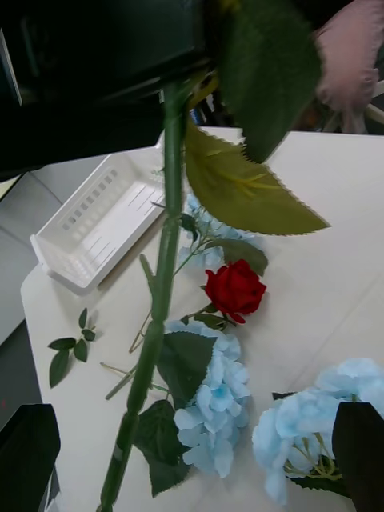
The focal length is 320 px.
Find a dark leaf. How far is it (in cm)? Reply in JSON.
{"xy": [59, 365], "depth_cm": 61.8}
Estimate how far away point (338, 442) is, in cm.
9.7
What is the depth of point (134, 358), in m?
0.53
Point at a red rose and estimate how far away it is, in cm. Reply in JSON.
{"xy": [232, 289], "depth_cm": 41.5}
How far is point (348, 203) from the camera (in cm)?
45.2
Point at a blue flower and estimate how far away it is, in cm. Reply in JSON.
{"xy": [211, 427], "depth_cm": 32.5}
